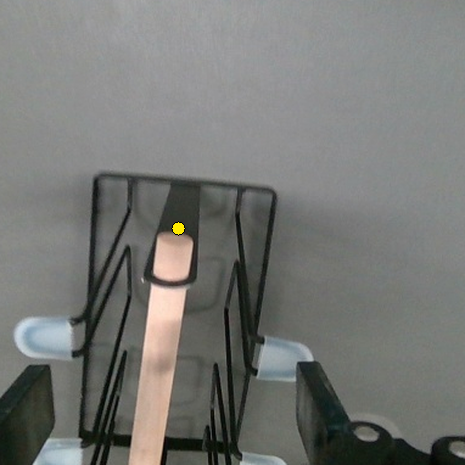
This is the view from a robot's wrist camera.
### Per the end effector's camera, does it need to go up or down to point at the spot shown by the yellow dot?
Up.

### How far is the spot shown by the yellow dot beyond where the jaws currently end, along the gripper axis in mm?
32 millimetres.

